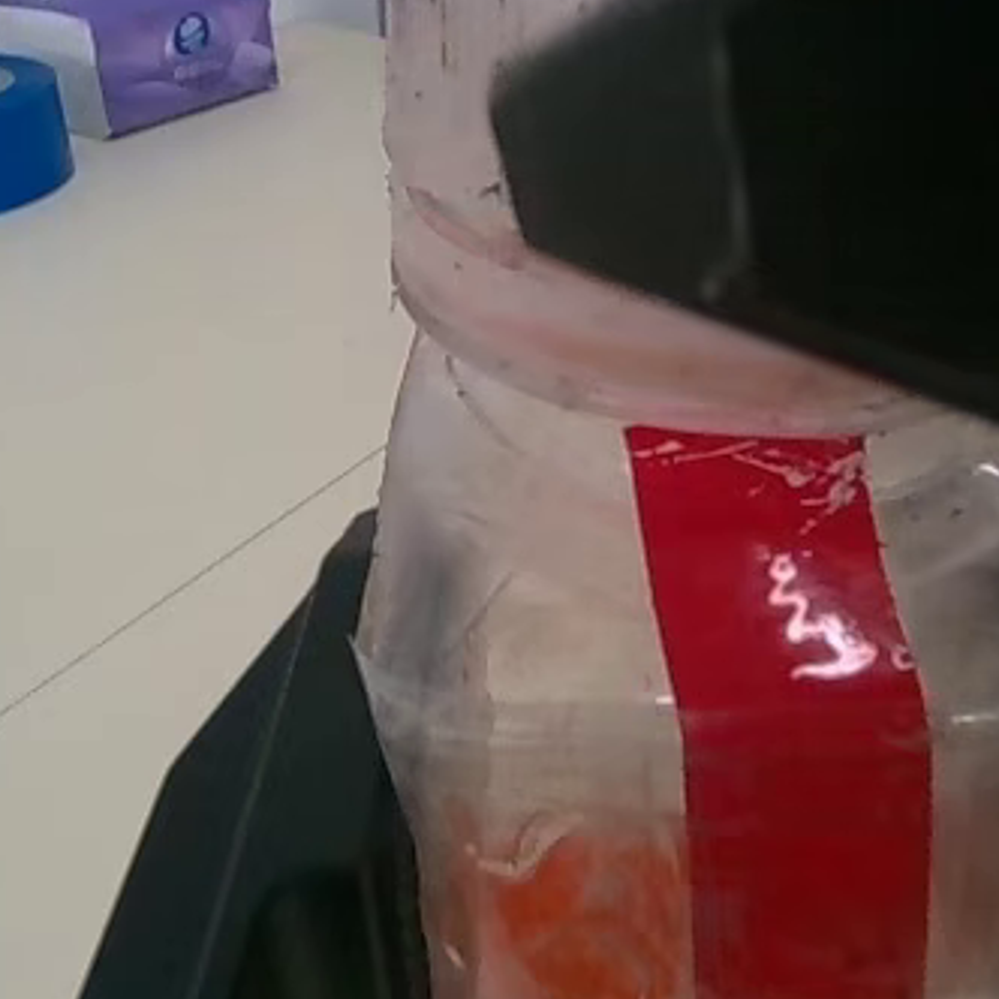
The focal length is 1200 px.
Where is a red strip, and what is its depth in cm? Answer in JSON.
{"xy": [795, 675], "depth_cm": 5.6}
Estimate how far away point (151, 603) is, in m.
0.282
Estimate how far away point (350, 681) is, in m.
0.066
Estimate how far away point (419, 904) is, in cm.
6.2
